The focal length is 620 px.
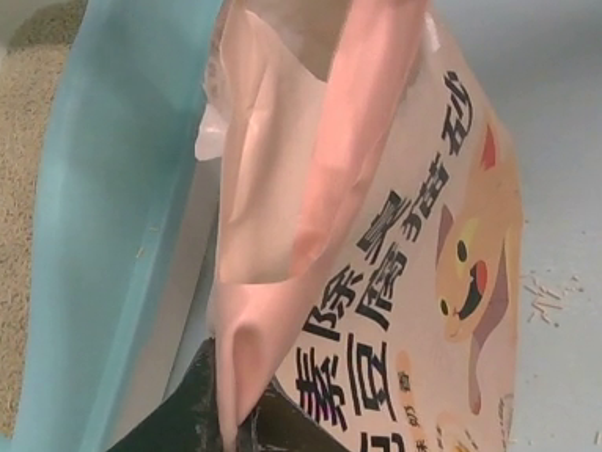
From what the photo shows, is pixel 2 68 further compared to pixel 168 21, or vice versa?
pixel 2 68

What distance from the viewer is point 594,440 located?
32.8 cm

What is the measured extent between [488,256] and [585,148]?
11.9 cm

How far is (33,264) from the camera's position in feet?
1.03

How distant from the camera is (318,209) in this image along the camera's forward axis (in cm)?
13.8

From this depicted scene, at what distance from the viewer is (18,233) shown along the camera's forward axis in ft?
1.69

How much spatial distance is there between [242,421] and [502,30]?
372mm

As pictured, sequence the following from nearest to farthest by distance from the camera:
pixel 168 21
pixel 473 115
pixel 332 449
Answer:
pixel 332 449
pixel 473 115
pixel 168 21

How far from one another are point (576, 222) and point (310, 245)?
0.27 meters

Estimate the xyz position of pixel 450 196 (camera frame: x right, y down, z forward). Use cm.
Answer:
(5.8, -1.1, 25.0)

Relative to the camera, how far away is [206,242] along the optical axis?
0.43 metres

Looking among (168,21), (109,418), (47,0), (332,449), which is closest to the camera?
(332,449)

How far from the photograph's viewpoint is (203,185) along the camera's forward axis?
1.293ft

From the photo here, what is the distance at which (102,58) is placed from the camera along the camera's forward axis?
1.070ft

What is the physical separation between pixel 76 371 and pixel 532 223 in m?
0.27

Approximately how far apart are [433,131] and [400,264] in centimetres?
4.9

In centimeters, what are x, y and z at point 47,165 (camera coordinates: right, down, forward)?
(-13.2, -3.2, 31.3)

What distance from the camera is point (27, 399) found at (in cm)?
31.8

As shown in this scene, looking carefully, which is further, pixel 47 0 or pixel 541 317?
pixel 47 0

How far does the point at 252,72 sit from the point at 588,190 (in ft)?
0.92

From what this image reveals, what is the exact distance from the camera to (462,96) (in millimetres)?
245

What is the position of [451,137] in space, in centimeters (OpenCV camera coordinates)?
(5.6, -3.3, 24.0)

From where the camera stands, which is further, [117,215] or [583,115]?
[583,115]
